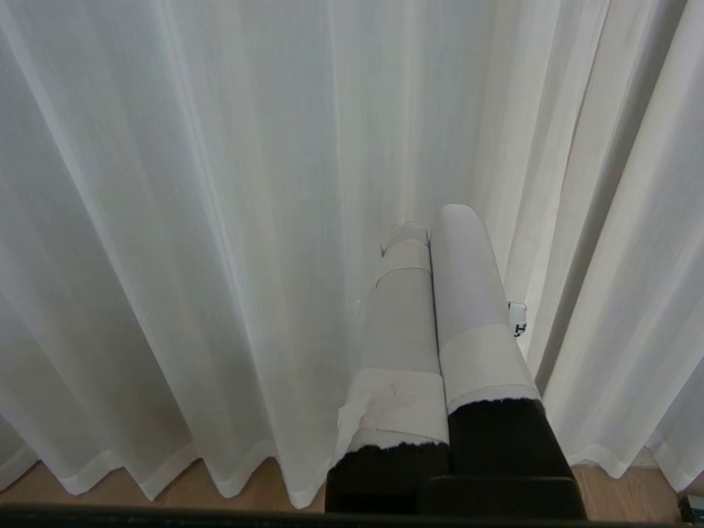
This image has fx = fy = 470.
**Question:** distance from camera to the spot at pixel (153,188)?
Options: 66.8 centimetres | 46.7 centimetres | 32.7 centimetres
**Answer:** 66.8 centimetres

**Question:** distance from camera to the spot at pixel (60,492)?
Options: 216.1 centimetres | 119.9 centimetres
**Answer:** 119.9 centimetres

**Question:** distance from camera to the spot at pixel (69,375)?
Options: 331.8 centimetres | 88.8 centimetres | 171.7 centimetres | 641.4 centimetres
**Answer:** 88.8 centimetres

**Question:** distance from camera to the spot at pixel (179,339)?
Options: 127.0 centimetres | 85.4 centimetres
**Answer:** 85.4 centimetres

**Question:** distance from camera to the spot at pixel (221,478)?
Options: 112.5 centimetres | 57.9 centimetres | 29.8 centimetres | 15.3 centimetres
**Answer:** 112.5 centimetres

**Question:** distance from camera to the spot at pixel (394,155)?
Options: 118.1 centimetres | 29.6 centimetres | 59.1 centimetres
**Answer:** 59.1 centimetres

